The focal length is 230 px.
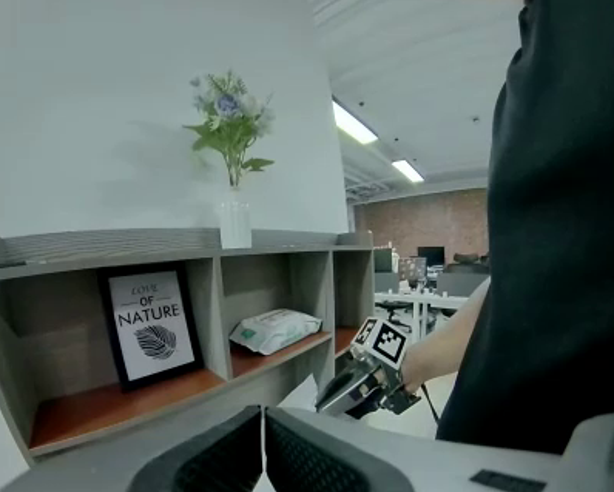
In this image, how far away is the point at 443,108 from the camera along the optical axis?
2819 mm

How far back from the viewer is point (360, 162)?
4630mm

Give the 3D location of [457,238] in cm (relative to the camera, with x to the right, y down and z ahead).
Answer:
(346.0, -27.7, 512.7)

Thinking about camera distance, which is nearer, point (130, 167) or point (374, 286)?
point (130, 167)

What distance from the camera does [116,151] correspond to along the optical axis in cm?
32.7

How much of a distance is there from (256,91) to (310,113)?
253 millimetres

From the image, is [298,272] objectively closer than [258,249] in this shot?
No

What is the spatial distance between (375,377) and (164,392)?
0.34 metres

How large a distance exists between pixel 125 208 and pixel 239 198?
217 millimetres

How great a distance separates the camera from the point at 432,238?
17.786ft

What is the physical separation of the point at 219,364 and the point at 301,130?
0.73 meters

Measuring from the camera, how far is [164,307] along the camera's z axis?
13.59 inches

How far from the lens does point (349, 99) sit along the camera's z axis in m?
2.68

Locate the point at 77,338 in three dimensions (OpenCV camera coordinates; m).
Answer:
(-0.356, 0.131, 0.236)

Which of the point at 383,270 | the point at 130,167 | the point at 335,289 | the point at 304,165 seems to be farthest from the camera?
the point at 383,270

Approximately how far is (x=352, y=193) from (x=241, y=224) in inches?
221.03

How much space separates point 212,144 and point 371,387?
1.589 ft

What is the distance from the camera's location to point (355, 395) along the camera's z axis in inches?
12.91

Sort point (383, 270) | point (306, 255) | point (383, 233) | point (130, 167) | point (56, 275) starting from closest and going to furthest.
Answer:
point (56, 275)
point (130, 167)
point (306, 255)
point (383, 270)
point (383, 233)

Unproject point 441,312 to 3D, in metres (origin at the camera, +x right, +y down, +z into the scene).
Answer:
(2.124, 0.945, 3.361)

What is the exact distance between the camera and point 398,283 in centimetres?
281.6

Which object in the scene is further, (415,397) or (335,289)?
(335,289)

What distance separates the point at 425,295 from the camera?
2.58 meters
